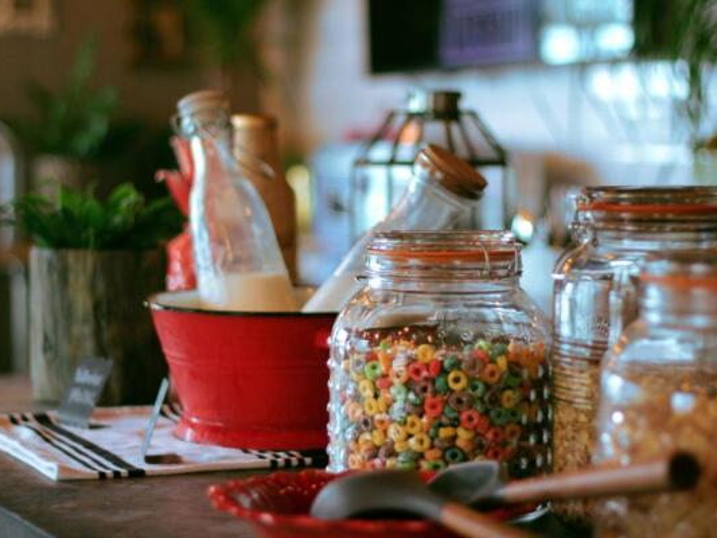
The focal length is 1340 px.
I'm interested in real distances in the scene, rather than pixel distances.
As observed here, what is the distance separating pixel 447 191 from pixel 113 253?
508 millimetres

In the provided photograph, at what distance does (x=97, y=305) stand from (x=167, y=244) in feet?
0.39

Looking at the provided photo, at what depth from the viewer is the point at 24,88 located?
535cm

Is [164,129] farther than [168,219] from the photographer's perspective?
Yes

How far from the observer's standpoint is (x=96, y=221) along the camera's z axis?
149 cm

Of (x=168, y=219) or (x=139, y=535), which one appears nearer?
(x=139, y=535)

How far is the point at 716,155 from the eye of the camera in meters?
2.44

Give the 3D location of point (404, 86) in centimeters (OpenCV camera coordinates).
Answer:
(17, -69, 509)

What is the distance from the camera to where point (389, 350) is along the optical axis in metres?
0.92

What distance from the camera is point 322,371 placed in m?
1.18

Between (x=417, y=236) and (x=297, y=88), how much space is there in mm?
4943

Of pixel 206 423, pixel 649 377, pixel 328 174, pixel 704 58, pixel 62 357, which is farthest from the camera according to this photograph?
pixel 328 174

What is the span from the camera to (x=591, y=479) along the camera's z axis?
2.27 ft

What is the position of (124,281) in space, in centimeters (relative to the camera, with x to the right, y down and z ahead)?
(-26, 1, 148)

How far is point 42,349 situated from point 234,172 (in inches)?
13.2

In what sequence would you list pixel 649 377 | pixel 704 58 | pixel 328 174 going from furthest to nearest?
pixel 328 174 > pixel 704 58 > pixel 649 377

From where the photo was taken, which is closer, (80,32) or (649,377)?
(649,377)

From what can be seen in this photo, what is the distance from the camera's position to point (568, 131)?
170 inches

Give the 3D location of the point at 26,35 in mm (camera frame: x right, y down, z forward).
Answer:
(-1335, -938, 5366)

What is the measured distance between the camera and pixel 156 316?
125 centimetres

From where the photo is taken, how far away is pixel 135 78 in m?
5.69

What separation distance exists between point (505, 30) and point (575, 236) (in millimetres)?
3569

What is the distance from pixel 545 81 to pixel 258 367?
3.40m
